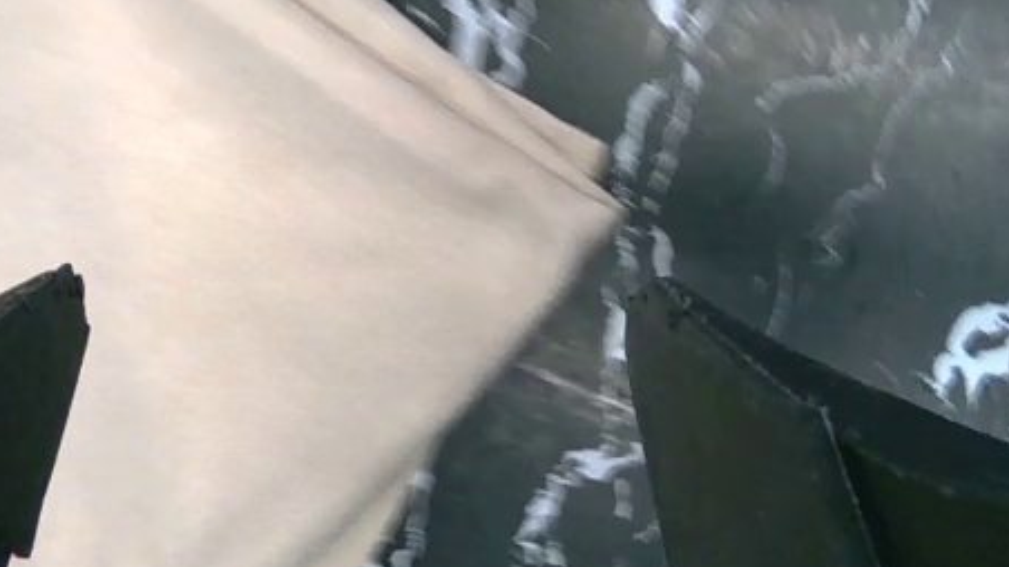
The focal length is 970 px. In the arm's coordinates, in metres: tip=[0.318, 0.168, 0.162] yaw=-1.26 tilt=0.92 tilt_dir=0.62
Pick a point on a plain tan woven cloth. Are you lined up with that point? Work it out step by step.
Plain tan woven cloth: at (157, 110)
Spot straight below the gripper: (546, 237)
Offset right in the image ≈ -0.127 m
Offset up in the image ≈ 0.040 m
Image right, in the arm's axes = (cos(yaw), sin(yaw)) = (cos(-1.26), sin(-1.26)) = (0.306, -0.952)
Image up, in the arm's axes = (-sin(yaw), cos(yaw)) = (0.952, 0.306)
Move = offset right × image right + offset up × image up = -0.127 × (0.306, -0.952) + 0.040 × (0.952, 0.306) = (-0.001, 0.133) m
Target = tip + move = (0.318, 0.168) + (-0.001, 0.133) = (0.317, 0.301) m
Length of the move = √((-0.001)² + 0.133²) = 0.133 m
Lined up (within 0.02 m)? 0.133 ≥ 0.02, so no
